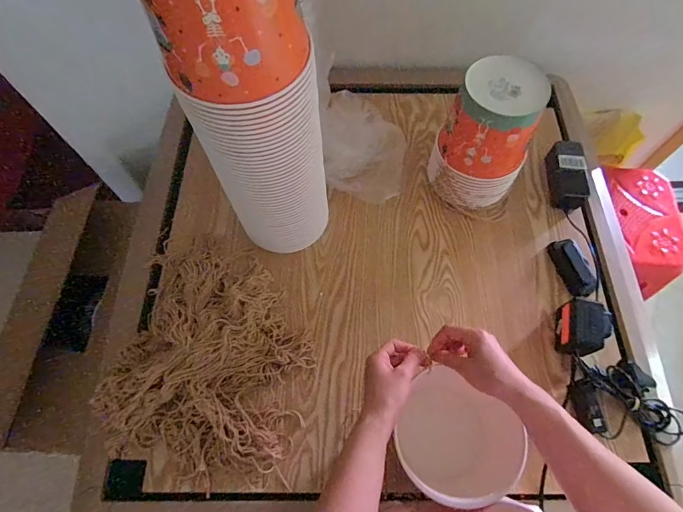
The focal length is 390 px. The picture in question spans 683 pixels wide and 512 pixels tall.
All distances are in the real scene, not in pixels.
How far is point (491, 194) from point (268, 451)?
0.571m

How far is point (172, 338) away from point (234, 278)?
0.137 meters

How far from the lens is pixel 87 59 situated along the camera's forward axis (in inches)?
29.39

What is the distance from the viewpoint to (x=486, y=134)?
1.973 feet

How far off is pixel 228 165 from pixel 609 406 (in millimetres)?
663

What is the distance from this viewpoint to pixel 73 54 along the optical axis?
0.738 meters

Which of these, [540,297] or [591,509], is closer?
[591,509]

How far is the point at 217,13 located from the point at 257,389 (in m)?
0.489

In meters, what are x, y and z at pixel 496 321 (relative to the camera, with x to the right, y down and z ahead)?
(0.267, 0.112, 0.658)

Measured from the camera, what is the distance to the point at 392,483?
57.6 cm

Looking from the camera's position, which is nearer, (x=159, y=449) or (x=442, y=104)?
(x=159, y=449)

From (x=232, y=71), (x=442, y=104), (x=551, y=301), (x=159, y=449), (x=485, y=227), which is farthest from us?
(x=442, y=104)

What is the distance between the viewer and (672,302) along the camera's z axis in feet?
5.365

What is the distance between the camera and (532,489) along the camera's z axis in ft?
1.795

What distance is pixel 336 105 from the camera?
74.4cm

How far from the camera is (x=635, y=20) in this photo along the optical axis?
124.4cm

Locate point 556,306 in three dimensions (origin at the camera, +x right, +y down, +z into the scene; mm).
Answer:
(374, 88, 661)

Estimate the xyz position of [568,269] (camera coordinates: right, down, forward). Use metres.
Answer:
(0.409, 0.025, 0.687)

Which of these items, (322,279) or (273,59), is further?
(322,279)

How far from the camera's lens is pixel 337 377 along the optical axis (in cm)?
62.8

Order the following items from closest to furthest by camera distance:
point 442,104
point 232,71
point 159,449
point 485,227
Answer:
point 232,71
point 159,449
point 485,227
point 442,104

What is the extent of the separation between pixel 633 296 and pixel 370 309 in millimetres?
471

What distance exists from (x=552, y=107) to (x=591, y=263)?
0.397m
